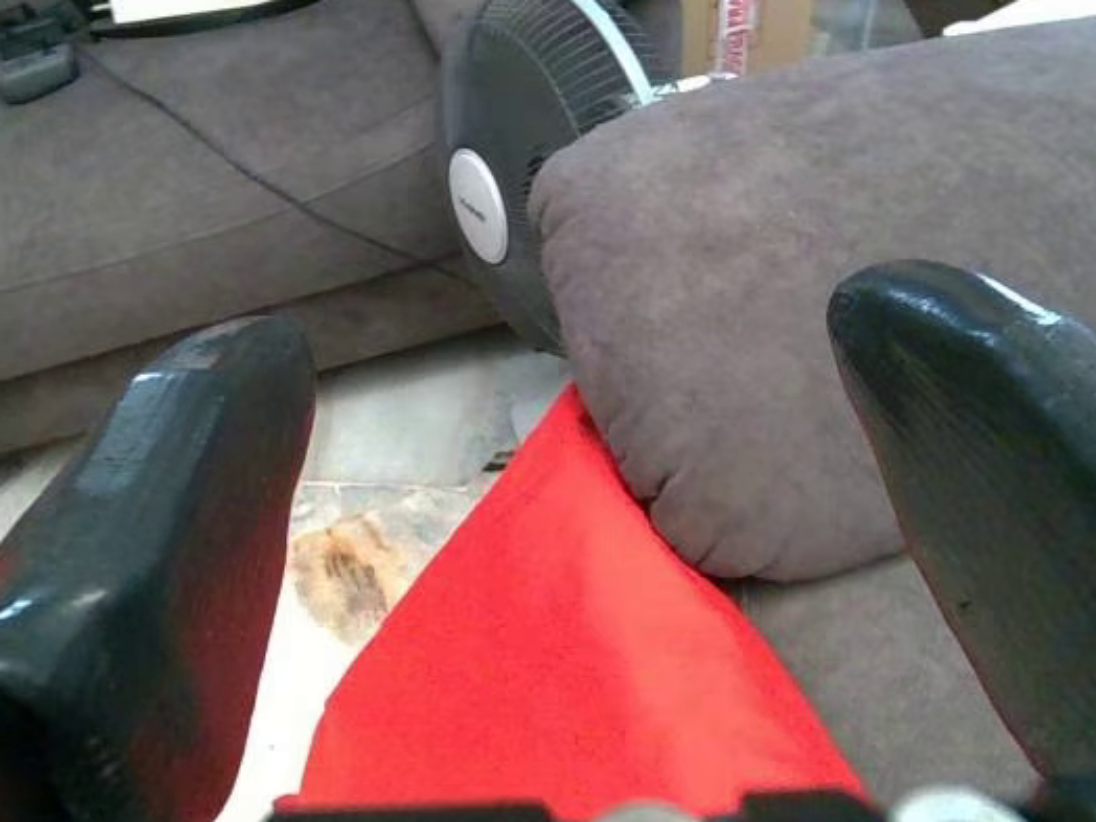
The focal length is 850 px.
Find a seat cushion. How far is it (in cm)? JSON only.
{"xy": [229, 172], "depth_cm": 88.7}
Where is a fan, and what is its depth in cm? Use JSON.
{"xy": [549, 59], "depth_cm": 64.8}
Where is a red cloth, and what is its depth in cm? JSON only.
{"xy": [559, 666], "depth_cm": 39.2}
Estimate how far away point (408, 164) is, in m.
0.895
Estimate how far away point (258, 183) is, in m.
0.889
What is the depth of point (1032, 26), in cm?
49.1
